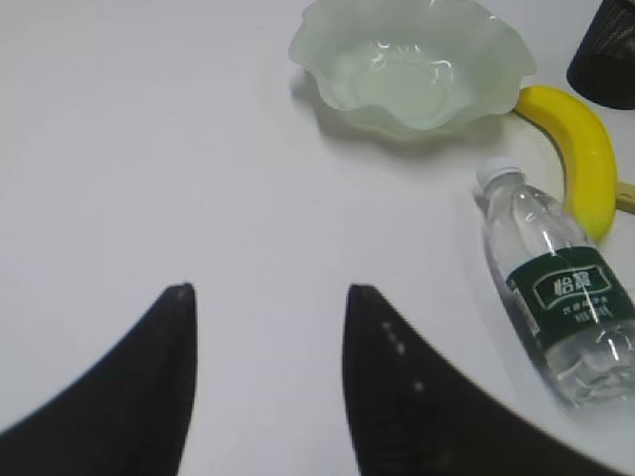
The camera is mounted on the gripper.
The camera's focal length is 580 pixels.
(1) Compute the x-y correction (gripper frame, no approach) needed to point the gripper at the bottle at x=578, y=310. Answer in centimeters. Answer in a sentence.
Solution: Move the gripper 18.1 centimeters to the right and 12.1 centimeters down.
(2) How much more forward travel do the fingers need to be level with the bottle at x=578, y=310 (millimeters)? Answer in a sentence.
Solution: Only counting the approach direction, the bottle at x=578, y=310 is forward of the fingertip plane by 188 millimeters.
